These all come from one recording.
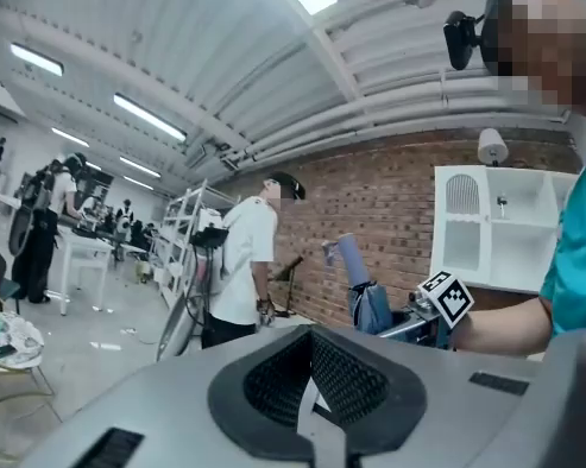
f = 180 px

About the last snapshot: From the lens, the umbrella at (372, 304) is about 0.9 ft away.
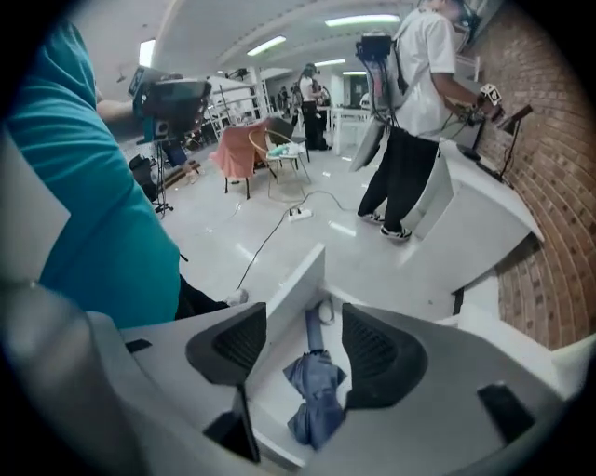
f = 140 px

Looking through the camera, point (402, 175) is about 2.2 ft away.
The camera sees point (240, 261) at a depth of 3.8 ft.
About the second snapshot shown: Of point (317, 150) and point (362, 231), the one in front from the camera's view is point (362, 231).
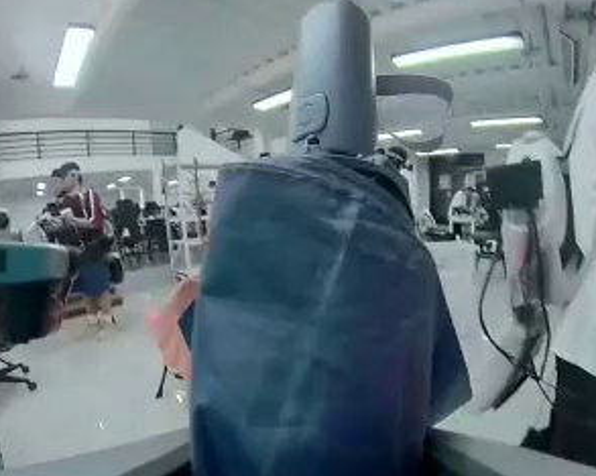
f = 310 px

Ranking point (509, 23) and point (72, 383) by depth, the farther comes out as point (509, 23).
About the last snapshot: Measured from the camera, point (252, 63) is 11.9 ft away.
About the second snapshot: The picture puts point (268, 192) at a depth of 5.9 ft.
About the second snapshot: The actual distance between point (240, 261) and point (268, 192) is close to 3.4 ft.
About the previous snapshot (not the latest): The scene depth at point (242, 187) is 6.4 ft.
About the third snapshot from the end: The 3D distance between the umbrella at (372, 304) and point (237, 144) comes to 10.3 ft.
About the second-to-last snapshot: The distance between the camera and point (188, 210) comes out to 5.9 ft.
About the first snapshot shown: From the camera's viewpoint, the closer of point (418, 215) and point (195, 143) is point (418, 215).
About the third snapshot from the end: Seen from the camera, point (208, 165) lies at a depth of 11.1 ft.
